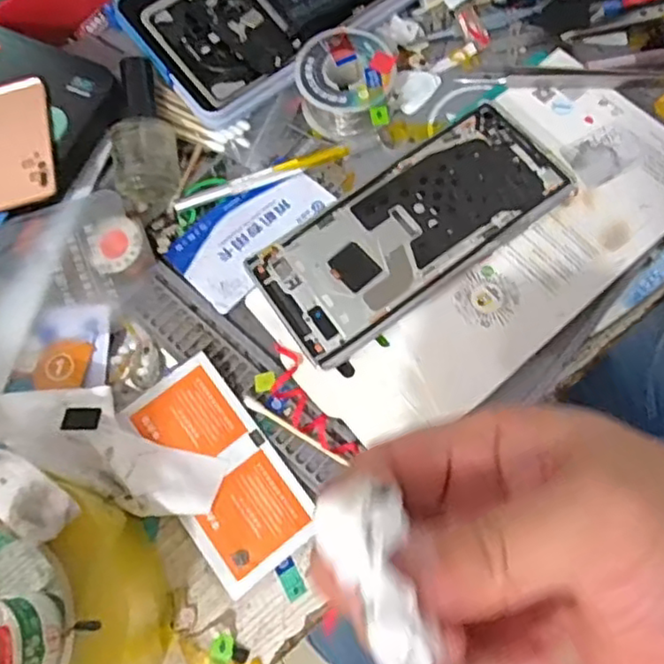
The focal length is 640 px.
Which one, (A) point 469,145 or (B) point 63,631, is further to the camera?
(A) point 469,145

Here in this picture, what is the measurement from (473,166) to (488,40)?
98 mm

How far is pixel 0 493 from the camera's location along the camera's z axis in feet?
0.87

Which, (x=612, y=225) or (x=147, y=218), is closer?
(x=612, y=225)

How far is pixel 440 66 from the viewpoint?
0.36 m

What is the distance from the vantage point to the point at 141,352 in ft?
1.10

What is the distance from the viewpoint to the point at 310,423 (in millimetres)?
309

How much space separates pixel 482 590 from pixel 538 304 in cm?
17.8

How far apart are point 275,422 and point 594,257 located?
0.578ft

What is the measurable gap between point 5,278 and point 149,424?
0.10 meters

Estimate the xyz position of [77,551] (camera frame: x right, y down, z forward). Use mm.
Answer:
(-97, 83, 267)

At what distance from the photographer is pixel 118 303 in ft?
1.13

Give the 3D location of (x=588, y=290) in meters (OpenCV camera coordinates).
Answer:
(0.126, -0.020, 0.303)

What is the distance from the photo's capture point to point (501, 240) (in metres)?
0.31

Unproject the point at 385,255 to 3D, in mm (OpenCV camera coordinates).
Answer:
(27, -38, 317)

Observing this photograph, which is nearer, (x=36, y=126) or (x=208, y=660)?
(x=208, y=660)

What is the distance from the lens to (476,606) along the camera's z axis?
0.513 ft

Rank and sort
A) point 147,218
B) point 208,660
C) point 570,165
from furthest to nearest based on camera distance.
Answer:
point 147,218
point 570,165
point 208,660

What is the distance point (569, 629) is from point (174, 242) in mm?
263

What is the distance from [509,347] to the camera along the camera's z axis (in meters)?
0.30

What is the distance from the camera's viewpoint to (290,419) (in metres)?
0.31

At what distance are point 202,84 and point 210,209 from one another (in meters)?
0.07

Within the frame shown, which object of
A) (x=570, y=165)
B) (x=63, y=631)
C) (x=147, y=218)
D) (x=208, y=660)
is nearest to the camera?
(x=63, y=631)
